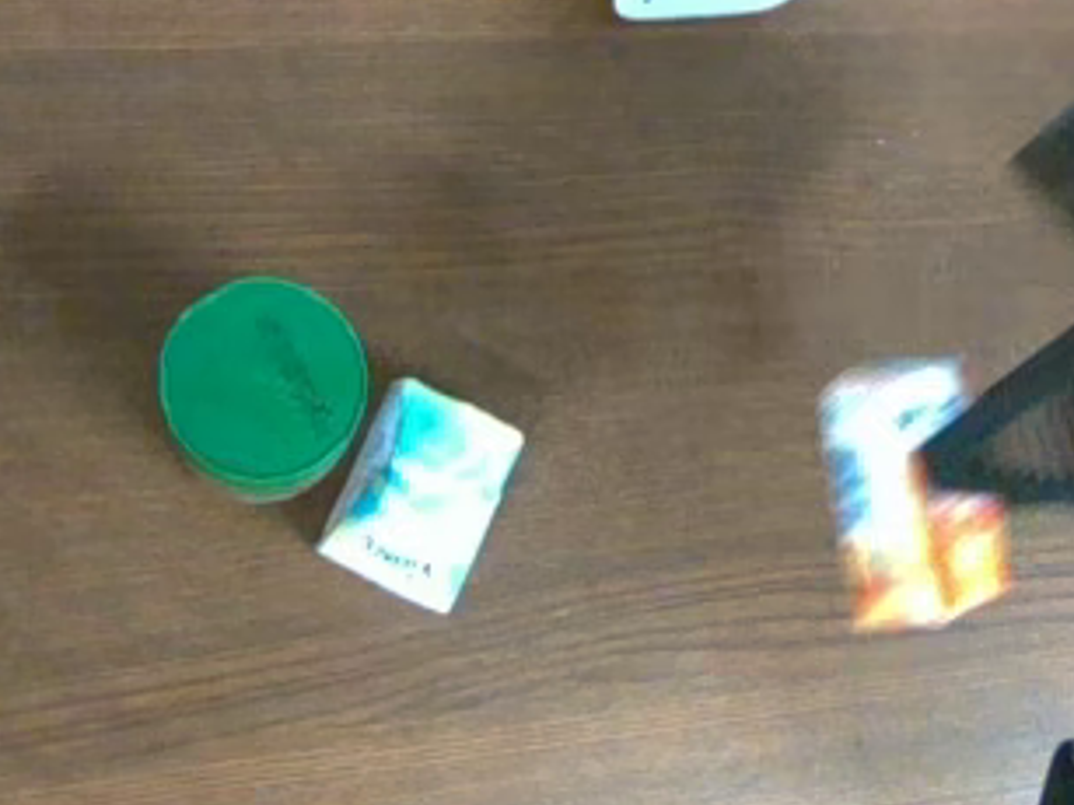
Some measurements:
For the green lid at [264, 372], the width is 6.4 cm.
